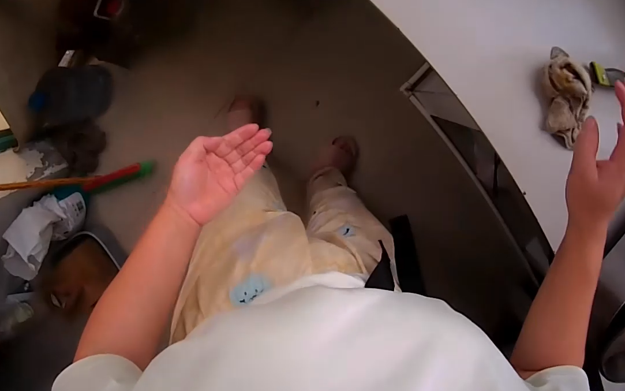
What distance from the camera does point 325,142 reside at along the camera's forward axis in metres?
1.188

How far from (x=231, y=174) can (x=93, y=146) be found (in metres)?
1.048

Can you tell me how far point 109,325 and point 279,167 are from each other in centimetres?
97.3

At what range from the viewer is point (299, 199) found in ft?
4.118

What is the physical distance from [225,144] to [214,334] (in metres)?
0.249

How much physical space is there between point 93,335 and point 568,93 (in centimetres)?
60.5

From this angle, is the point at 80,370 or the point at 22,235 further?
the point at 22,235

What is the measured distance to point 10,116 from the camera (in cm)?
82.1

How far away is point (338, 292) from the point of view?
26.7 cm

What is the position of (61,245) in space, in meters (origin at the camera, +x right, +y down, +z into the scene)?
(-1.049, 0.201, 1.211)

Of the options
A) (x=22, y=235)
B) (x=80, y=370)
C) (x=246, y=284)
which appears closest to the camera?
(x=80, y=370)

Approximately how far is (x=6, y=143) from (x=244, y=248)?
1.085m

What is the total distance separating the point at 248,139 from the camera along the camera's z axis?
0.429m

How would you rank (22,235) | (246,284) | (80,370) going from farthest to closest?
(22,235) → (246,284) → (80,370)

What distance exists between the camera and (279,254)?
0.416 metres

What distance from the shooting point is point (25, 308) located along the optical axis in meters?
1.337

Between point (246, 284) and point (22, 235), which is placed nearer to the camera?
point (246, 284)

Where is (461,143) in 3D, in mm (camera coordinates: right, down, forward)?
(514, -183, 1136)

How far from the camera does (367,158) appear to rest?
3.962ft

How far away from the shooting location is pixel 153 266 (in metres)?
0.351

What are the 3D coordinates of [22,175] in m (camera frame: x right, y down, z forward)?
(-1.022, -0.087, 0.951)

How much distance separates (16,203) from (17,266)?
0.758 feet
